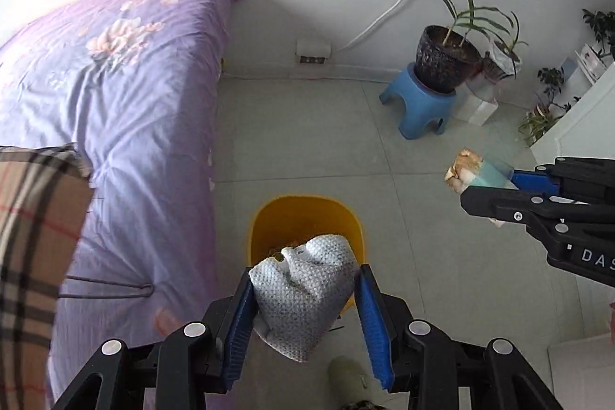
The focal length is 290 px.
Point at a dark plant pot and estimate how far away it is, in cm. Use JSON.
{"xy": [444, 57], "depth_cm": 81.0}
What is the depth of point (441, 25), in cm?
98.7
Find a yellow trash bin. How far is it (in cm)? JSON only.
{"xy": [262, 222], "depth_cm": 54.6}
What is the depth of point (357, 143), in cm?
109.0
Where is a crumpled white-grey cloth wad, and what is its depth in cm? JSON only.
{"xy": [304, 293], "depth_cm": 10.0}
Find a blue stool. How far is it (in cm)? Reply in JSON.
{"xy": [421, 106], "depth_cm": 101.5}
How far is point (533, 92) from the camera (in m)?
1.369
